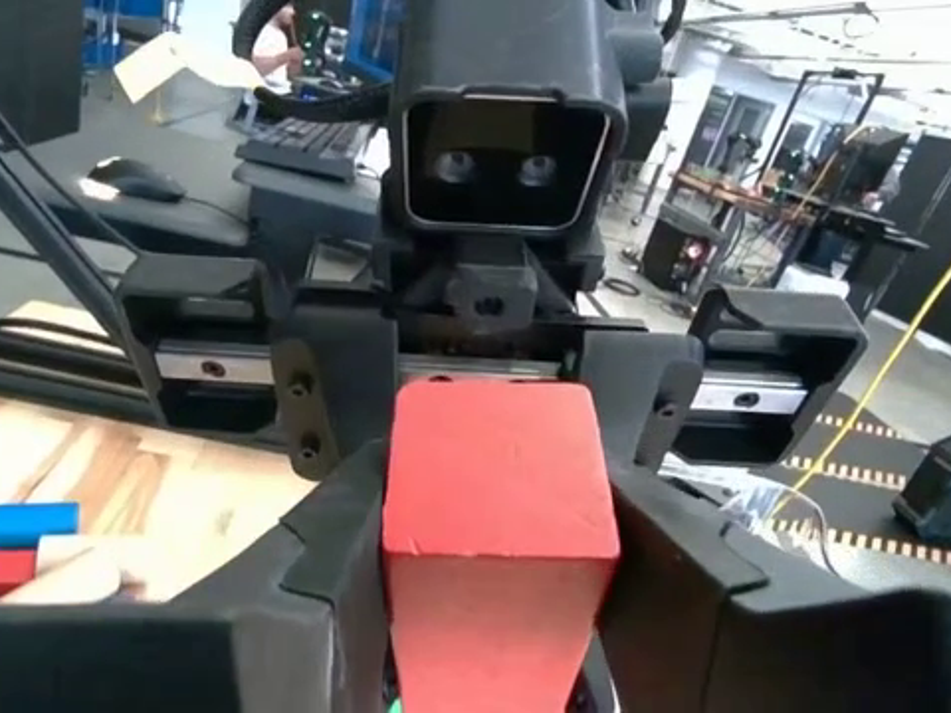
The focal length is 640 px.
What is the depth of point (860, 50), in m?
4.49
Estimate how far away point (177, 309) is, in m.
0.17
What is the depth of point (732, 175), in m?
4.92
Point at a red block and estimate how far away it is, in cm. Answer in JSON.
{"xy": [500, 523], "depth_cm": 8.1}
